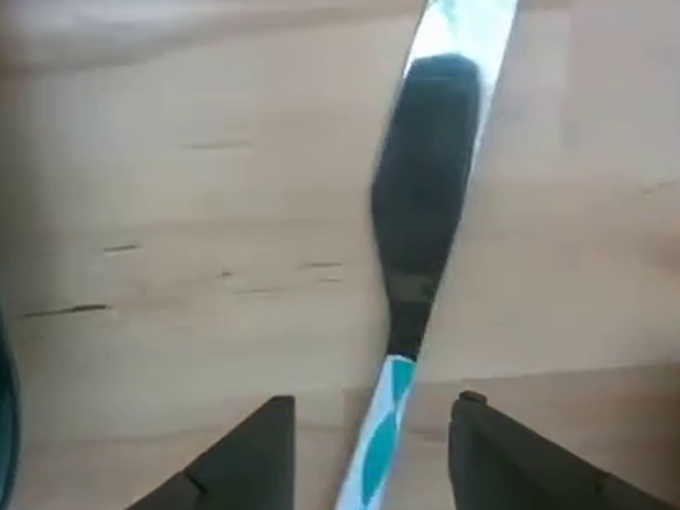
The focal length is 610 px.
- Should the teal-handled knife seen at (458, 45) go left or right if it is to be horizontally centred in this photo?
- Left
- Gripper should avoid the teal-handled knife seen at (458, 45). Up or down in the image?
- Down
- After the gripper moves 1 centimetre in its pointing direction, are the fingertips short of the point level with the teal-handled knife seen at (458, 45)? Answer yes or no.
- Yes
